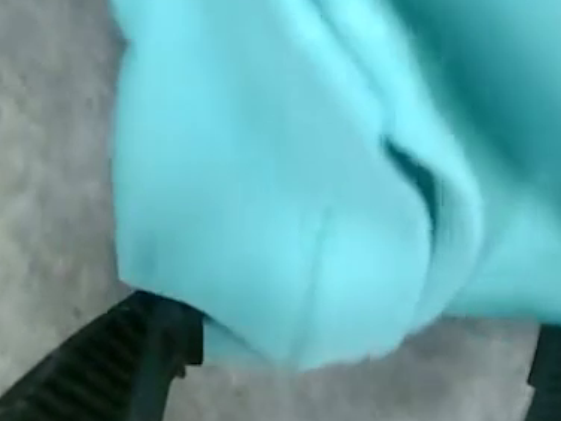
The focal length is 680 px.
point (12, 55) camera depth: 13 cm.
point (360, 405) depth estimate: 16 cm.
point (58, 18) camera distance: 13 cm.
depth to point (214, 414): 16 cm.
